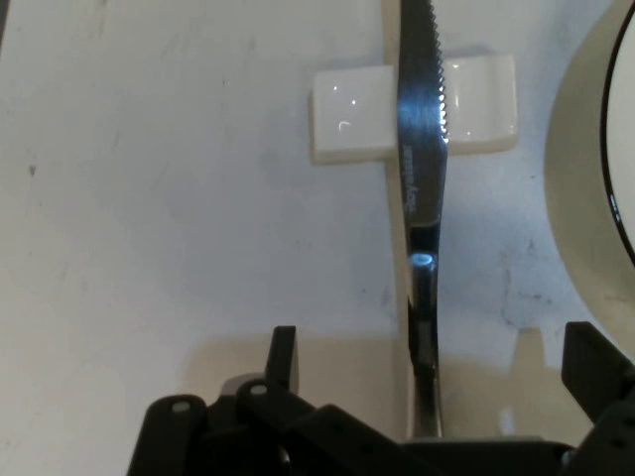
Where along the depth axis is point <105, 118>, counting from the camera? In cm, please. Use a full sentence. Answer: Point <105, 118> has a depth from the camera of 25.5 cm.
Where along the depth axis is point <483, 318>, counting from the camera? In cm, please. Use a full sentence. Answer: Point <483, 318> is at a depth of 22.6 cm.
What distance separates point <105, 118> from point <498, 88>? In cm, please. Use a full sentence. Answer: In the real scene, point <105, 118> and point <498, 88> are separated by 15.9 cm, point to point.
